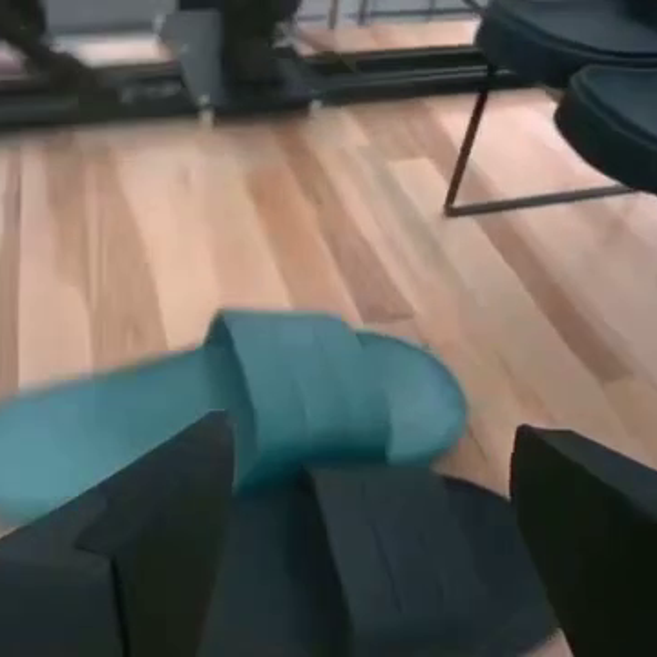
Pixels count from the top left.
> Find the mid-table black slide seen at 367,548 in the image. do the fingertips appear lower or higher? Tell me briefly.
In the image, the fingertips appear higher than the mid-table black slide seen at 367,548.
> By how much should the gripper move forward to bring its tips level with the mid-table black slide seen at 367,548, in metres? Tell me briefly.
0.098 metres ahead.
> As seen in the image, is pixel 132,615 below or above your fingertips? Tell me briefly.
In the image, pixel 132,615 is below the fingertips.
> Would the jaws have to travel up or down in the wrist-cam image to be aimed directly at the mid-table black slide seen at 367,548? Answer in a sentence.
Move the hand down.
